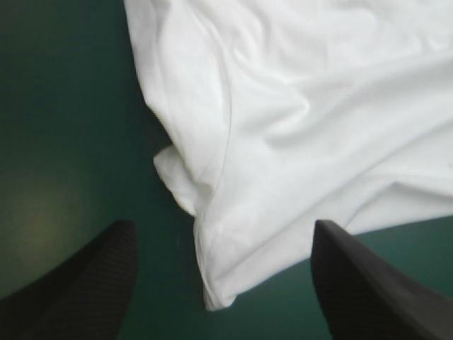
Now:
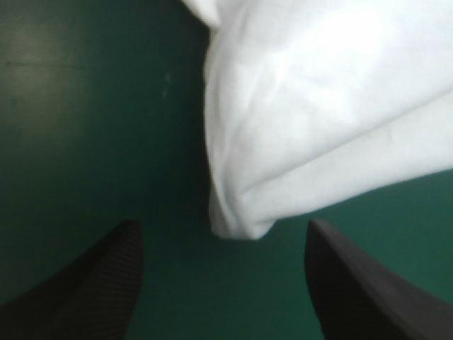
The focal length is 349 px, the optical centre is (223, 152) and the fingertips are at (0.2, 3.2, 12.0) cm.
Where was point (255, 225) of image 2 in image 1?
[225, 300]
